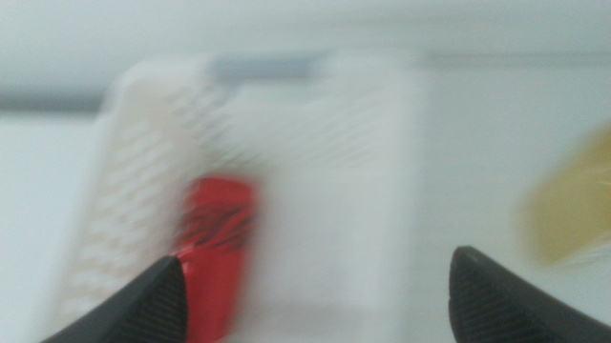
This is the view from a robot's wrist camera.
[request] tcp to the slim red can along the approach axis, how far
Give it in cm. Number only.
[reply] 19.9
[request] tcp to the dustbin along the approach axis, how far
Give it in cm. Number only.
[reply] 23.9
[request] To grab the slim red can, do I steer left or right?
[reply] left
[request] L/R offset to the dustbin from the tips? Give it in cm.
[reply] 2.1 to the left
